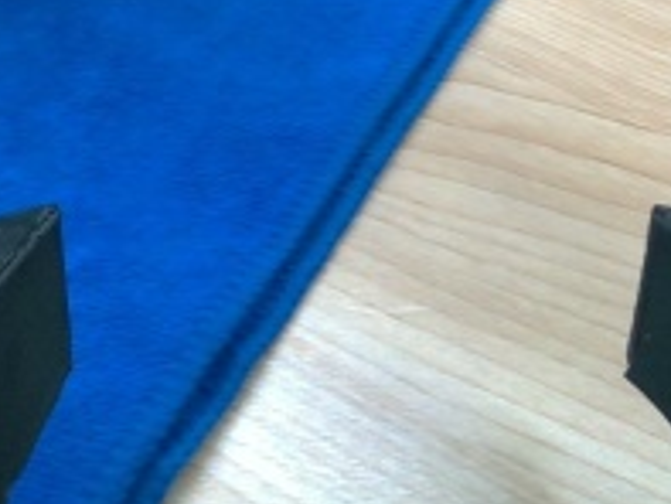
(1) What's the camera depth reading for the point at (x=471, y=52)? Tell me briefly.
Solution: Looks like 18.5 centimeters.
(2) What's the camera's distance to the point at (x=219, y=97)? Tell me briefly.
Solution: 17.2 centimeters or so.
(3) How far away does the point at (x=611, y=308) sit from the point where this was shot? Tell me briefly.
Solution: The point at (x=611, y=308) sits about 14.9 centimeters away.
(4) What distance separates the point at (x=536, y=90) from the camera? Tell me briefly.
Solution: I'd say 17.9 centimeters.
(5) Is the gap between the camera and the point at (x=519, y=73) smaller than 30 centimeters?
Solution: Yes
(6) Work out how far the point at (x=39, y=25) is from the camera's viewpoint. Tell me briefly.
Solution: Close to 18.2 centimeters.
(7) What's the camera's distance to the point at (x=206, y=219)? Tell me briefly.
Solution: About 15.5 centimeters.
